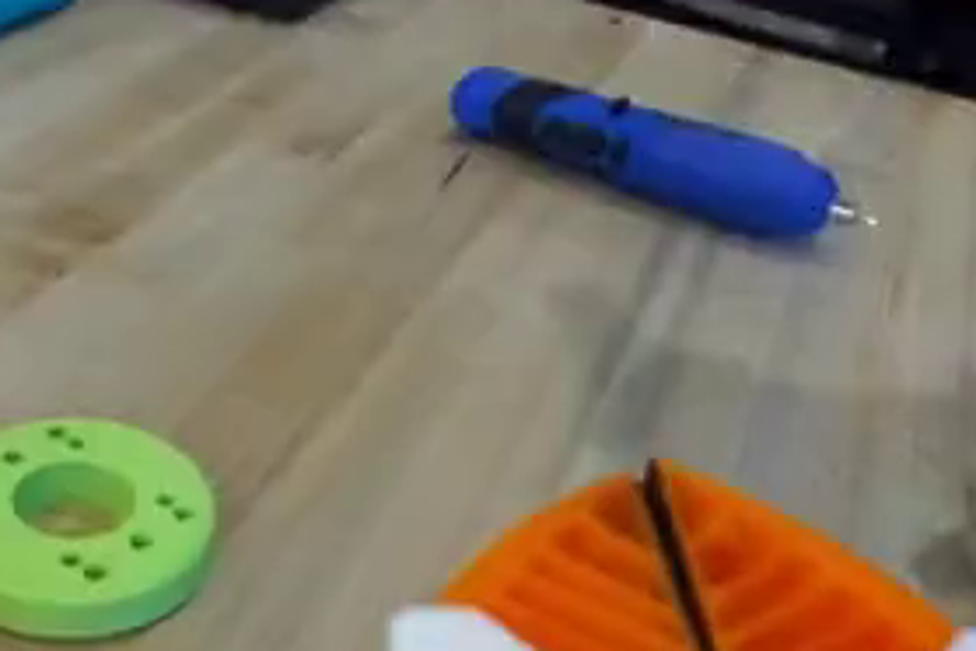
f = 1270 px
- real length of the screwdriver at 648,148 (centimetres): 22.5
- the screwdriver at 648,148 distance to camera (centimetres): 64.9
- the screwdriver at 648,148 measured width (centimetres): 4.3
